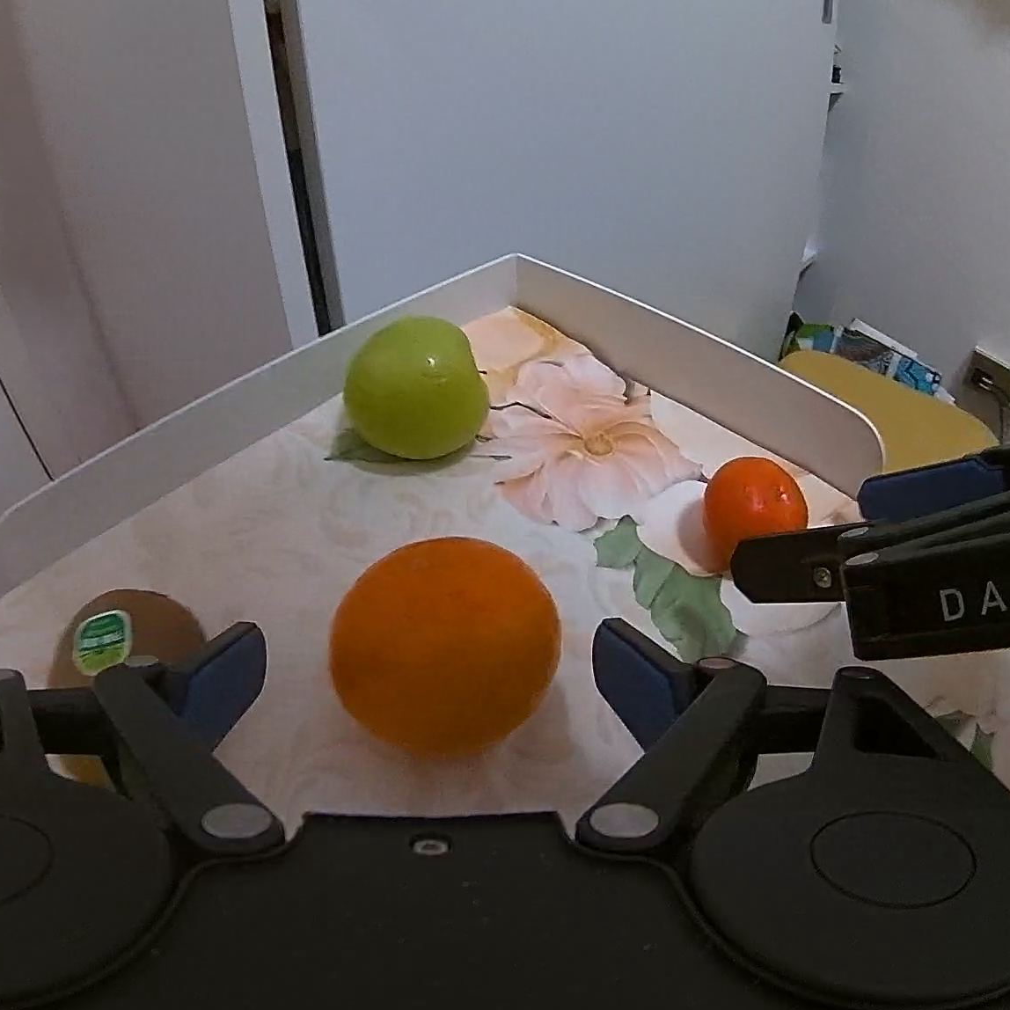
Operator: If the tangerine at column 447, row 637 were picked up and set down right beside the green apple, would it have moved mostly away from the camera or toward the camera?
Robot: away from the camera
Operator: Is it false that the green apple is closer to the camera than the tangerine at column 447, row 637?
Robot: yes
